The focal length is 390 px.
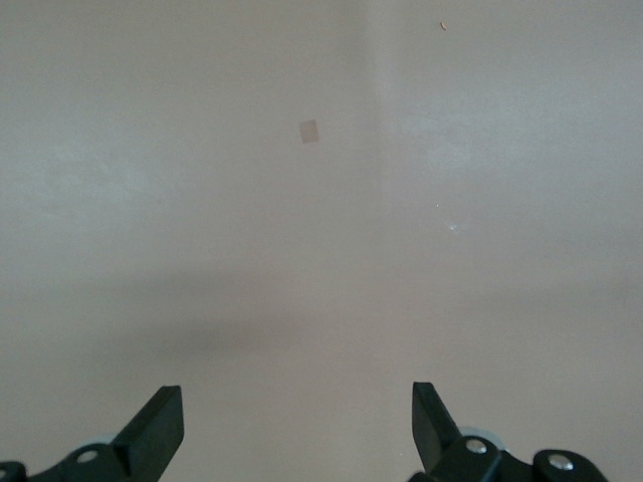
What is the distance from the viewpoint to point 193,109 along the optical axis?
0.539 metres

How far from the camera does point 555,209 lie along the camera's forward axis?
1.827 ft

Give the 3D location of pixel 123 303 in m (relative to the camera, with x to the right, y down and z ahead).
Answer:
(-0.300, 0.087, 0.576)

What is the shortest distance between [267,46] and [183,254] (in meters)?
0.314

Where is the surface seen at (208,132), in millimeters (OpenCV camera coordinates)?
(-162, -159, 543)

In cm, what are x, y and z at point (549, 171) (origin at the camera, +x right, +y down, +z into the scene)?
(31.9, -10.6, 55.0)

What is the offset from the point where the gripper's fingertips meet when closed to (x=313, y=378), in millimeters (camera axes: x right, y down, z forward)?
(-6, 140, 428)

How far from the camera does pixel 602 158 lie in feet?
1.796

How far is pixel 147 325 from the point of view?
58.1cm

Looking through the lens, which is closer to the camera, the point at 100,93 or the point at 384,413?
the point at 100,93

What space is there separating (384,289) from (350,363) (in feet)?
0.407

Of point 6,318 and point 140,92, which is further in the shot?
point 6,318

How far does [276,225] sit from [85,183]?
0.279m

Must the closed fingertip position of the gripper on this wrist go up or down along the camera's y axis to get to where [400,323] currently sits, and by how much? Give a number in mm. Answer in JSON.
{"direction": "down", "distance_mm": 55}

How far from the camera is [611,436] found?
0.604 metres

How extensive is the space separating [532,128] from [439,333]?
0.323 metres

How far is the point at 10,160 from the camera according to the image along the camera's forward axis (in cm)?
54.8

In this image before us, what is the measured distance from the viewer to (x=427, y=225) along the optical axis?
0.560 metres

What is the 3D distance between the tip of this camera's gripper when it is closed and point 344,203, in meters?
0.413

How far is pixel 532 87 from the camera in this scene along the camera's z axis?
535mm

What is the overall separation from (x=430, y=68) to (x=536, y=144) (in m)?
0.183

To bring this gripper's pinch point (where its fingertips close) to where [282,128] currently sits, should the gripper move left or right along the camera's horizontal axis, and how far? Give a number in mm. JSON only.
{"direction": "left", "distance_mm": 48}

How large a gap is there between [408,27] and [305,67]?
149 mm

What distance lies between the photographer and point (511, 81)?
534mm

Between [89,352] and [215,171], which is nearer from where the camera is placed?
[215,171]
